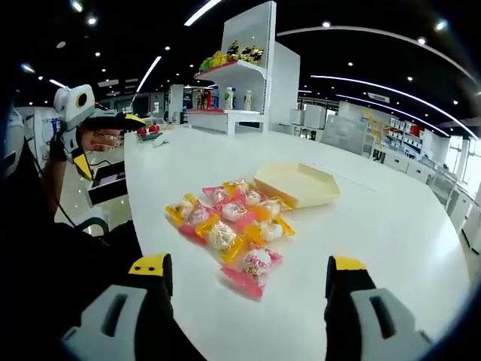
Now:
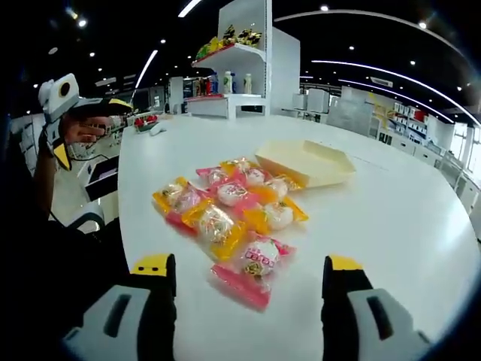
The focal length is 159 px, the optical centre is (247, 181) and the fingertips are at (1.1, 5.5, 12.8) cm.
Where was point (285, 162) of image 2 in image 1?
[278, 186]
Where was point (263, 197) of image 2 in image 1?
[259, 215]
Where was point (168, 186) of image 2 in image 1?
[181, 203]
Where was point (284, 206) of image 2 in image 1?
[276, 223]
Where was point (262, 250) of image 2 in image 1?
[258, 256]
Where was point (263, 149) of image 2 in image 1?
[260, 172]
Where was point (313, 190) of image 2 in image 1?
[302, 209]
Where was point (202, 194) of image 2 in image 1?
[210, 211]
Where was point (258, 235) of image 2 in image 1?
[255, 245]
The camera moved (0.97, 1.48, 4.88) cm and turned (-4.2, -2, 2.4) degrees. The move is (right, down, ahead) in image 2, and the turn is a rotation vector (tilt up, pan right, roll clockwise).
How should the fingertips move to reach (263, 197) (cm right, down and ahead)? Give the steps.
Same point in image 1: (259, 215)
Lens distortion: small
Without the rotation = (259, 215) rotated by (4.2, 2, -2.4) degrees = (266, 202)
Parallax in y = 202 - 197 = 5 px, too small to triangulate
Depth: about 20.4 cm
Right of the camera = (x - centre x) * depth / focal length = (263 - 247) * 20.4 / 159 = 2.1 cm
Down from the camera = (y - centre y) * depth / focal length = (197 - 181) * 20.4 / 159 = 2.1 cm
Offset = (right, down, depth) - fingertips = (2.1, 2.1, 20.4) - (1.1, 5.5, 12.8) = (1.0, -3.4, 7.6) cm
Between the fingers? no
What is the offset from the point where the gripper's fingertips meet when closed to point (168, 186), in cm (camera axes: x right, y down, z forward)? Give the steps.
Same point in image 1: (181, 203)
Lens distortion: small
Without the rotation = (181, 203) rotated by (4.2, 2, -2.4) degrees = (189, 194)
Parallax in x = 189 - 168 = 21 px
Pixels from centre = 189 - 247 = -58 px
Depth = (focal length * move right - pixels from centre * move ahead) / parallax = (159 * 0.97 - (-58) * 4.88) / 21 = (154.23 - (-283.04)) / 21 = 437.27 / 21 = 20.8 cm
Right of the camera: about -11.3 cm
Down from the camera: about 0.7 cm
Offset = (right, down, depth) - fingertips = (-11.3, 0.7, 20.8) - (1.1, 5.5, 12.8) = (-12.4, -4.8, 8.0) cm
Between the fingers? no
